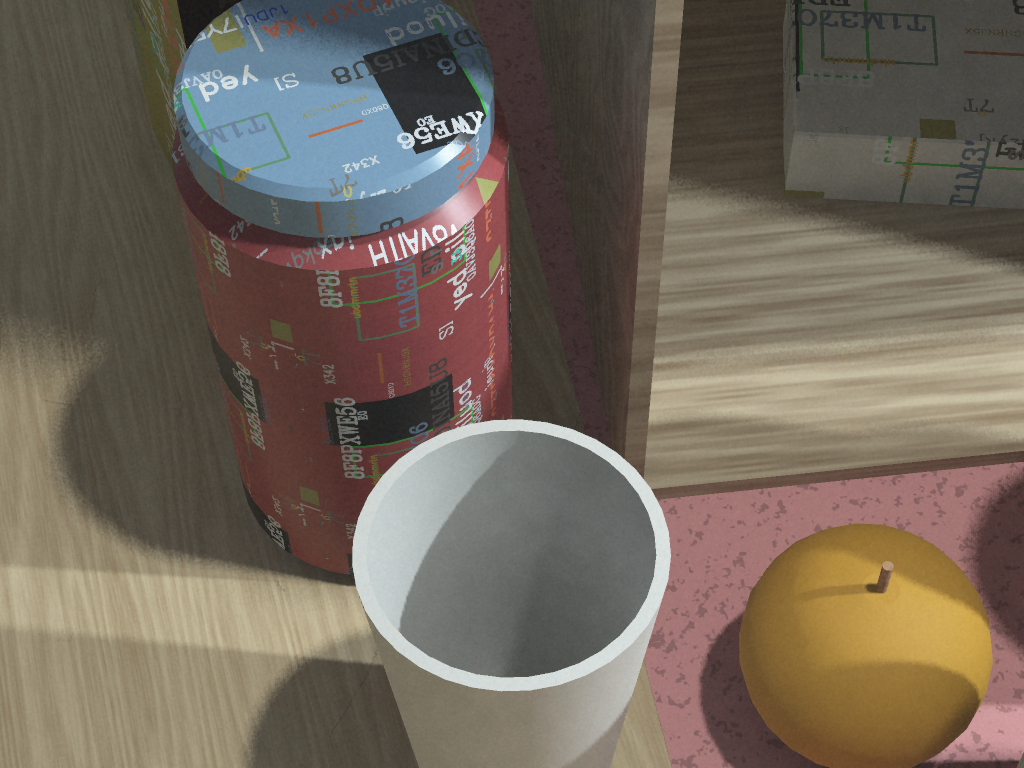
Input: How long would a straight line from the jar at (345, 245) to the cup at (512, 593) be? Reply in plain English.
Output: They're about 102 millimeters apart.
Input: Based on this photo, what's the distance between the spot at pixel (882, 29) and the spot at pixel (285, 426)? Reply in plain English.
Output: About 243 millimeters.
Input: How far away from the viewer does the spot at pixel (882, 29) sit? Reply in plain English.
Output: Roughly 575 millimeters from the viewpoint.
